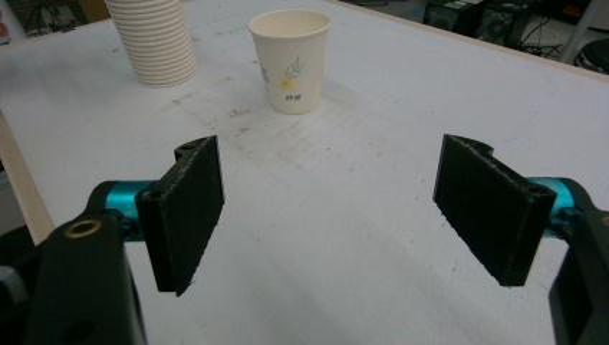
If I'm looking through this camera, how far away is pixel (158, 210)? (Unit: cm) 7.3 cm
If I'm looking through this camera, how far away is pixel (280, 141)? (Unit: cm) 28.2 cm
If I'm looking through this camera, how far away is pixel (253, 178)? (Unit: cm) 24.9 cm
